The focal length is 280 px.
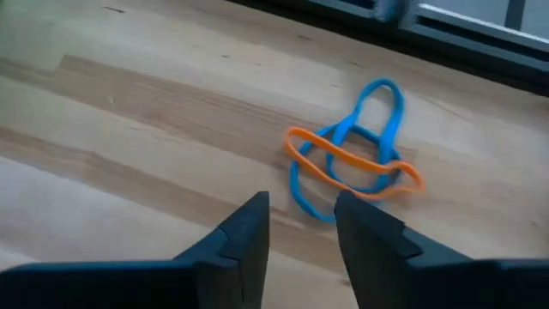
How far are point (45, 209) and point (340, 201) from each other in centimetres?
16.1

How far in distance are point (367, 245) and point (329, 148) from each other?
86mm

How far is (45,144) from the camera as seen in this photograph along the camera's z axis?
160mm

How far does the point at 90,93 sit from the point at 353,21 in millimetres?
167

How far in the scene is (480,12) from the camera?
0.182 metres

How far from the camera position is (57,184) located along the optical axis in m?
0.155

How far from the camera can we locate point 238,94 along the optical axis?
17.0 cm

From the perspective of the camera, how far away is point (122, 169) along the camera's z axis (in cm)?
15.8

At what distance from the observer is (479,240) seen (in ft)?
0.503

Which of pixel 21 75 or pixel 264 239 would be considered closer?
pixel 264 239

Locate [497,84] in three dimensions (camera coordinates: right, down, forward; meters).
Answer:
(0.139, -0.044, 0.175)

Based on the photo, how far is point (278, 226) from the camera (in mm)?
153

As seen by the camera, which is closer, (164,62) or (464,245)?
(464,245)

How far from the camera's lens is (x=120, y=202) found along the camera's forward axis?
15.3cm

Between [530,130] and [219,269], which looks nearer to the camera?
[219,269]

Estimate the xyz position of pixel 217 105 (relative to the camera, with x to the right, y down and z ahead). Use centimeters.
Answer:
(-3.7, -3.0, 16.8)
